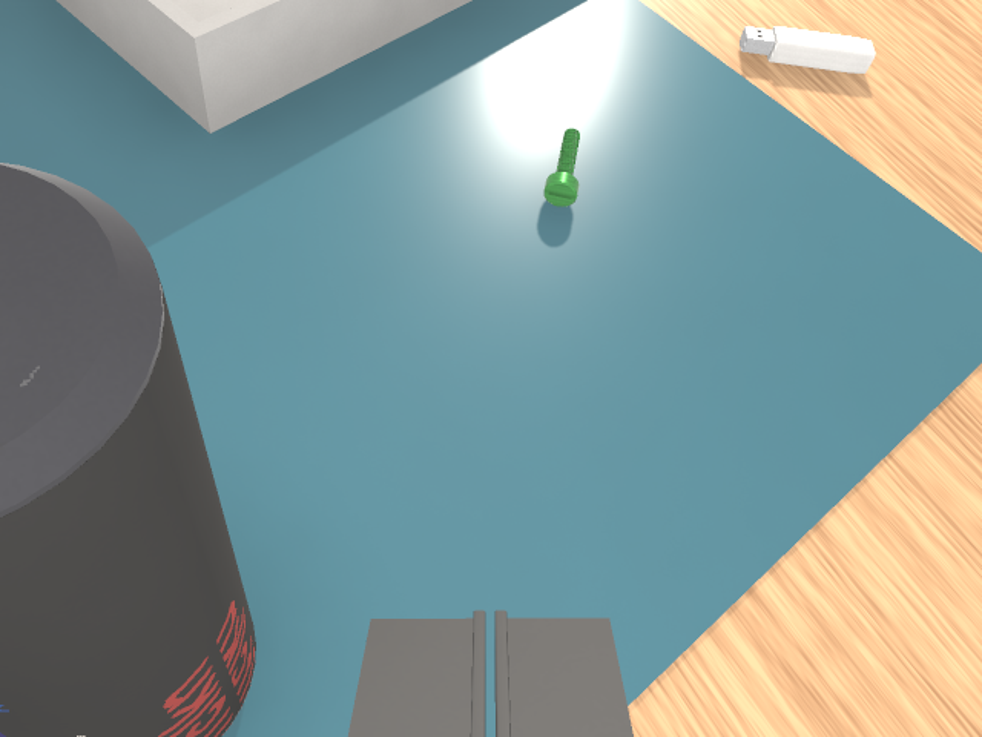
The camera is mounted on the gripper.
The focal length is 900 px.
**Question:** Along the approach direction, how far is the bolt past the fingertips?
**Answer:** 21.3 centimeters

**Question:** Along the approach direction, how far is the point at (x=141, y=52) past the fingertips?
**Answer:** 23.9 centimeters

**Question:** Along the approach direction, how far is the plug past the fingertips?
**Answer:** 29.9 centimeters

**Question:** Along the approach direction, how far is the point at (x=299, y=559) past the fingertips?
**Answer:** 10.6 centimeters

**Question:** Along the approach direction, how far is the point at (x=322, y=341) past the fingertips?
**Answer:** 16.2 centimeters

**Question:** Measure the sideways offset of the plug from the jaws.
**Answer:** 13.0 centimeters right

**Question:** What distance lies between the can and the tips of the gripper?
**Answer:** 4.7 centimeters

**Question:** Which way to the bolt from the tool tip, left or right?
**Answer:** Right

